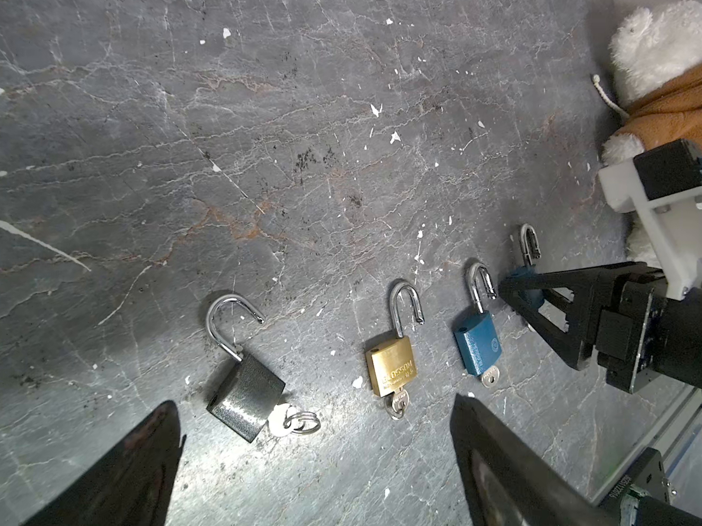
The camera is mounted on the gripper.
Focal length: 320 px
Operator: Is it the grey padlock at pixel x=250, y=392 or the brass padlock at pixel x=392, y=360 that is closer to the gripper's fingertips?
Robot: the grey padlock
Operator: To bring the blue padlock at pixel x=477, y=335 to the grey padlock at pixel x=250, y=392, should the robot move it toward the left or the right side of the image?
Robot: left
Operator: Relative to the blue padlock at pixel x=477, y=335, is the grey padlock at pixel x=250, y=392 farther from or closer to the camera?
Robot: closer
